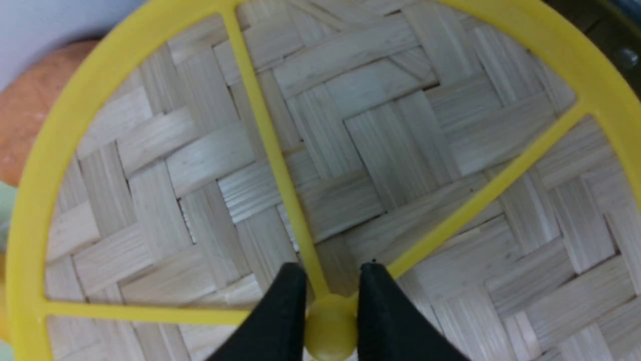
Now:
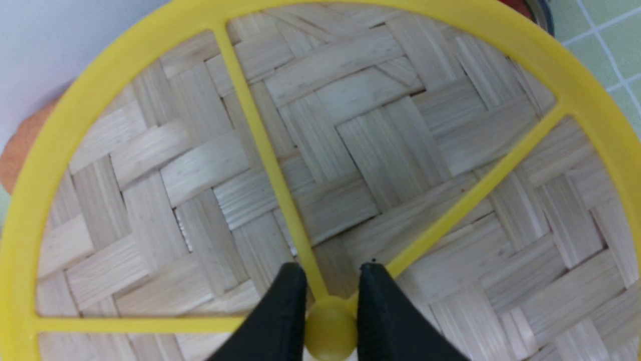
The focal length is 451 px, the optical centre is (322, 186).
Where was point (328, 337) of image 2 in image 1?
moved
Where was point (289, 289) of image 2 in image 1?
on the gripper
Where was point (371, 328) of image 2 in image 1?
on the gripper
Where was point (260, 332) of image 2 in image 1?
on the gripper
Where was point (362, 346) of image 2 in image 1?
on the gripper
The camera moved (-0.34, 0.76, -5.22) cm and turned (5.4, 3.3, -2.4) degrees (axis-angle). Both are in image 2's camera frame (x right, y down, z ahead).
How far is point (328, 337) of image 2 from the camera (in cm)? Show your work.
Match in image 1: it moved, so can't triangulate
Depth ~ 10.6 cm
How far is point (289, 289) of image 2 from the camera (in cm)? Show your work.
Match in image 1: it moves with the camera, so can't triangulate
Depth ~ 9.9 cm
